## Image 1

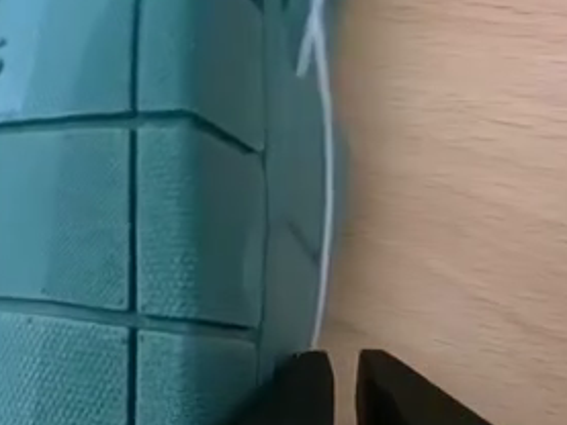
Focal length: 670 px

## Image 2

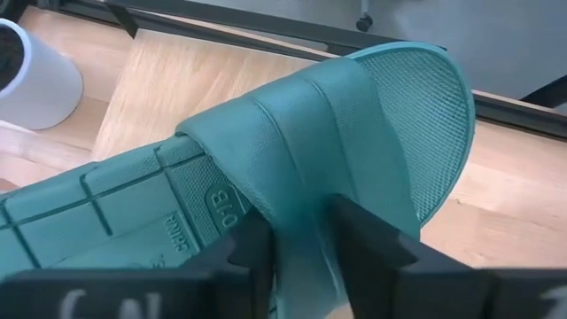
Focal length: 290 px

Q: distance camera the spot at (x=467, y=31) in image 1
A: Approx. 16.5 cm.
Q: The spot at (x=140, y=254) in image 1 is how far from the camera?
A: Approx. 10.0 cm.
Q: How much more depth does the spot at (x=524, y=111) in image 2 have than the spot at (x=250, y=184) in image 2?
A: Approx. 23.1 cm.
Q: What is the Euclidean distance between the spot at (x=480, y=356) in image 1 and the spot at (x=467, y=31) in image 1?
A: Approx. 7.9 cm.
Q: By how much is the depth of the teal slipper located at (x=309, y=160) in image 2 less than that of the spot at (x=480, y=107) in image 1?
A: 6.3 cm.
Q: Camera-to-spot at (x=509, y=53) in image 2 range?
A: Approx. 126.3 cm.
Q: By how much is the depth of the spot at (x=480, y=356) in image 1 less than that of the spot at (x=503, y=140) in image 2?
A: 18.3 cm.
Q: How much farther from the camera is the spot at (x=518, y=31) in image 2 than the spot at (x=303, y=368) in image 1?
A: 118.1 cm.
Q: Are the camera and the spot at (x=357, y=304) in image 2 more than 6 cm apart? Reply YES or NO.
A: YES.
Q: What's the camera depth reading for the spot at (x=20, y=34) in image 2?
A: Approx. 26.8 cm.
